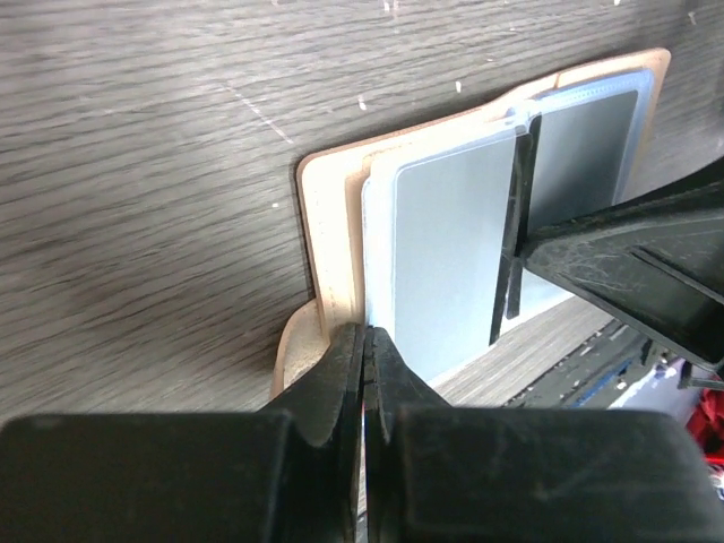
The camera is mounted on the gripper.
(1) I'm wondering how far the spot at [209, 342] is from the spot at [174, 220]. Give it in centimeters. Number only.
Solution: 3.5
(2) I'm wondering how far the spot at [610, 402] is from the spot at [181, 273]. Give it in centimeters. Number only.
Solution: 37.3
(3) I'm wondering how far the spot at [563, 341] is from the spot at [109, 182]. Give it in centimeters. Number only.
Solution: 25.1
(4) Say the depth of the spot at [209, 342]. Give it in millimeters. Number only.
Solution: 123
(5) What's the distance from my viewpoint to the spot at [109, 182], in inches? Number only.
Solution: 3.7
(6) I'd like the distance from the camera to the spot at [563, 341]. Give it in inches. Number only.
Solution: 10.8
